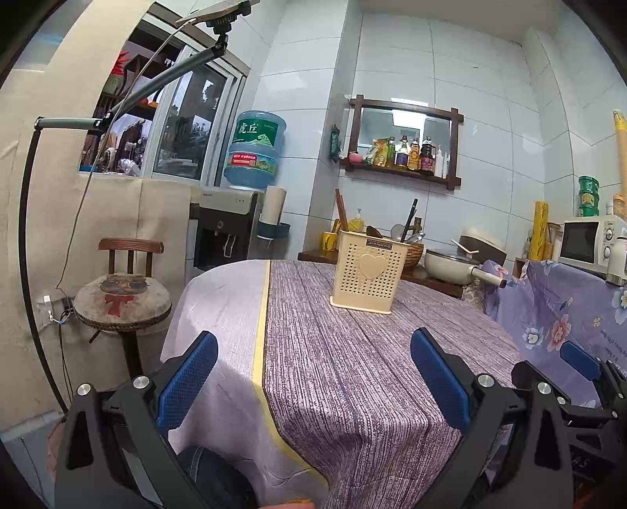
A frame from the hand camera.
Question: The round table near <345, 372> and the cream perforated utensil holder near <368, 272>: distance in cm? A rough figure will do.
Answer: 25 cm

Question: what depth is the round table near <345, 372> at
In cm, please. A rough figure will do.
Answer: 27 cm

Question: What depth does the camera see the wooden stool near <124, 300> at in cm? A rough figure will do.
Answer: 49 cm

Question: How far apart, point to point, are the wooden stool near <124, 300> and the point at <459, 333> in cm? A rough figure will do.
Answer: 82 cm

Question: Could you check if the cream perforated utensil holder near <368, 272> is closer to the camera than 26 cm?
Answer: No

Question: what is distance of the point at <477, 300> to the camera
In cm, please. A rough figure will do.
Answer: 89 cm

